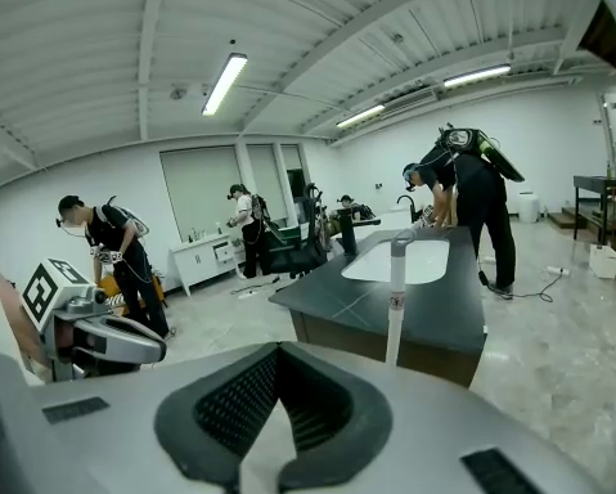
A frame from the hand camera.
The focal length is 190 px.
Along the viewing axis, the point at (199, 315) lies beyond the point at (152, 302) by 0.49 metres.
Along the viewing axis, the point at (386, 113) lies beyond the point at (298, 318) by 3.26 metres.
Judging by eye, the point at (174, 324) is 1.85 metres from the camera.
Between the point at (367, 340) and the point at (183, 107), the greater distance from the camera belongs to the point at (183, 107).
